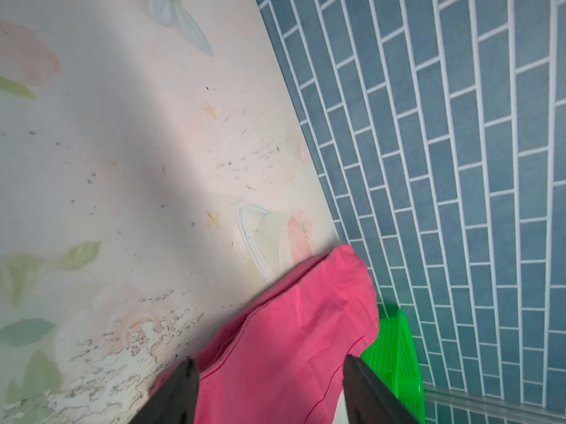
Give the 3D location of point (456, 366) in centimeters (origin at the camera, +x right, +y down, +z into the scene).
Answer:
(52.0, 43.5, 71.5)

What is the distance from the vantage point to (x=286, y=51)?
0.513 meters

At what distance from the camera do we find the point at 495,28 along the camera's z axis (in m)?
0.391

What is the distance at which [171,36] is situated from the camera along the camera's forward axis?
0.282 meters

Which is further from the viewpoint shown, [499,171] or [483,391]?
[483,391]

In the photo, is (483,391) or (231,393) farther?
(483,391)

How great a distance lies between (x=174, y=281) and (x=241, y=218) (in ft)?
0.404

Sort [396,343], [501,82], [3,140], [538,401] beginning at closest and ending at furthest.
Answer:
[3,140] < [501,82] < [396,343] < [538,401]

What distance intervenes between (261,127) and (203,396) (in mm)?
356

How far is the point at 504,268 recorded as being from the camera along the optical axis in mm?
534

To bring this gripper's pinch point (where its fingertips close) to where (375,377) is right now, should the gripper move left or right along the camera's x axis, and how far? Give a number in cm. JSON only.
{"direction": "right", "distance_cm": 3.5}

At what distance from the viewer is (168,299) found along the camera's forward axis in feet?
0.732

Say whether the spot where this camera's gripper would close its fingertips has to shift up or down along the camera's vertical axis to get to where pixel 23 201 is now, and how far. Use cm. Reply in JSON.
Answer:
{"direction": "up", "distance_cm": 6.3}

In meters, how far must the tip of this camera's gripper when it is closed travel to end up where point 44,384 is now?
0.170

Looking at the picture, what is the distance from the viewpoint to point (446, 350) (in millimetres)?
704

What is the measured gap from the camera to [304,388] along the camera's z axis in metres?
0.342

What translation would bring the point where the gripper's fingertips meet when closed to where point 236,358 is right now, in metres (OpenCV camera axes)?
(-0.048, 0.099, 0.165)

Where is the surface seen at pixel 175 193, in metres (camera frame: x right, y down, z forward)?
(-0.115, -0.018, 0.250)

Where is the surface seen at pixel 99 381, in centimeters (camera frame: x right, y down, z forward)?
(-14.0, 12.1, 16.7)

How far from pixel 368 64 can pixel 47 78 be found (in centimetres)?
47.4

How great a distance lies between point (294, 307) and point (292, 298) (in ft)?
0.050

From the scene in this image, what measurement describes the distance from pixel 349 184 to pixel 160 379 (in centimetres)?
51.4

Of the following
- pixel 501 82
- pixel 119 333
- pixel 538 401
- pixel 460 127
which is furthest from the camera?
pixel 538 401

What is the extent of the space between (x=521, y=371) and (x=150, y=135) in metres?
0.975

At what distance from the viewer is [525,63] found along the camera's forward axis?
0.395 m

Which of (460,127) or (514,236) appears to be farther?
(514,236)

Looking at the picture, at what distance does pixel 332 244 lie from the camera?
1.894ft
